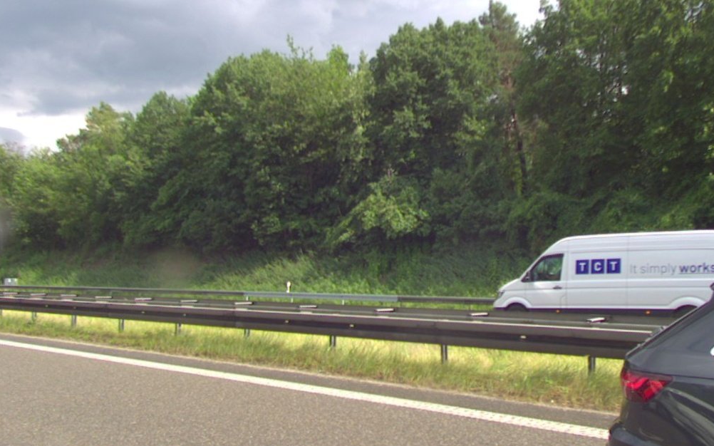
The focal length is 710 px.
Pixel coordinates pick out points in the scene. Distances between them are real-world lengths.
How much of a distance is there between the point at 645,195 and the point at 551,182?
5.59 metres

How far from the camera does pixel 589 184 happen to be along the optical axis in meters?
38.9

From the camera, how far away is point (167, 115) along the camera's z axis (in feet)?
227

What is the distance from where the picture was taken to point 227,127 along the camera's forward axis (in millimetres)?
55879

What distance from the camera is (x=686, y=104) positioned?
35192 millimetres

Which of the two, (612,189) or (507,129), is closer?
(612,189)

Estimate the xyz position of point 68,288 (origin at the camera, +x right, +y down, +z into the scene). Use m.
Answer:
(-26.79, 5.87, 66.04)

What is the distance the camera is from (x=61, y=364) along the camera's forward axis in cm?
1124

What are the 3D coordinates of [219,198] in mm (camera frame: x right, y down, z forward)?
(-10860, -1862, 56333)

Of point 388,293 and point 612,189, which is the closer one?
point 612,189

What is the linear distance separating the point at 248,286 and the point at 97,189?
23993 millimetres

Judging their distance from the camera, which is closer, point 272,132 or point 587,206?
point 587,206

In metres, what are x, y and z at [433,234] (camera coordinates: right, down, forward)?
(4.59, 0.68, 42.46)

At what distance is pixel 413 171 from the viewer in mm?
47199

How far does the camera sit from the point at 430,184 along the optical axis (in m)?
46.8

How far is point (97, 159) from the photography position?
2833 inches

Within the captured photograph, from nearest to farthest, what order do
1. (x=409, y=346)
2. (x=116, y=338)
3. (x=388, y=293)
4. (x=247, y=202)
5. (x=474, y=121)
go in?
(x=409, y=346) < (x=116, y=338) < (x=388, y=293) < (x=474, y=121) < (x=247, y=202)

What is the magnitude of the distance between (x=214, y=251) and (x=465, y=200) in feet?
74.5

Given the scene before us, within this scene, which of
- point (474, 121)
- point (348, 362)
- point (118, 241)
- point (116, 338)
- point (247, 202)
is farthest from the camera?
point (118, 241)

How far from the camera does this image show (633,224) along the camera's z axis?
3432 centimetres

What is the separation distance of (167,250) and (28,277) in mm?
18962

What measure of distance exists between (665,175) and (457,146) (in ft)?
50.6

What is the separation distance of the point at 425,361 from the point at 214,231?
1862 inches
